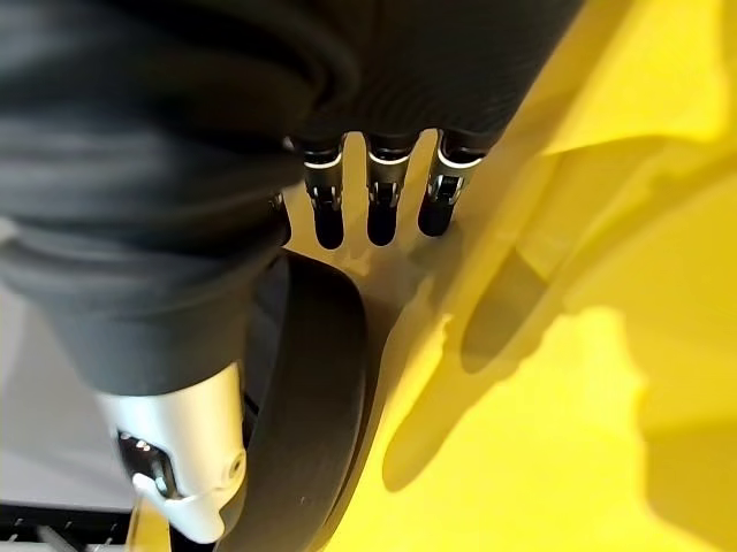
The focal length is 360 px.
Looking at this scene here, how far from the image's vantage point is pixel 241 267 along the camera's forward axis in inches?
2.38

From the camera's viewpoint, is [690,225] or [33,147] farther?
[690,225]

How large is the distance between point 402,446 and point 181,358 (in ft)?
0.424

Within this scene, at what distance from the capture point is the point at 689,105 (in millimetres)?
118

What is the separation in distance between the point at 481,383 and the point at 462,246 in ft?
0.197

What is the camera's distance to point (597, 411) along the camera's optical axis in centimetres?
12.3

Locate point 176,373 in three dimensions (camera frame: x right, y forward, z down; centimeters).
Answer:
(-3.3, 6.8, 1.5)

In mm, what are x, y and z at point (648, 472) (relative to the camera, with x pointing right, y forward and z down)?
(92, 112, 55)

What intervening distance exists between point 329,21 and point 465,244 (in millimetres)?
126

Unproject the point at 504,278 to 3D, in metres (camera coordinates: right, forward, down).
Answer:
(0.063, 0.149, -0.006)

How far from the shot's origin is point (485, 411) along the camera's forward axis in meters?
0.147

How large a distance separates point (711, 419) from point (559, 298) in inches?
2.12

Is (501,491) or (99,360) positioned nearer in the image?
(99,360)

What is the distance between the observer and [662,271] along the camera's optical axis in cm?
11.7

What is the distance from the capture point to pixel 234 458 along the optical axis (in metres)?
0.092

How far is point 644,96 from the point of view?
0.126 meters

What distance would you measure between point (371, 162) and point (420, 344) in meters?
0.084

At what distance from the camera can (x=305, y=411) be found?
14.8 centimetres

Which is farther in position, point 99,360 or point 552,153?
point 552,153

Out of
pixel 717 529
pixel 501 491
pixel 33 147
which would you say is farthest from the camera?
pixel 501 491

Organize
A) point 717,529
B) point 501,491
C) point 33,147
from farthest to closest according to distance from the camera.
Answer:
point 501,491 > point 717,529 > point 33,147

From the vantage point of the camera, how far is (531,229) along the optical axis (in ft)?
0.477
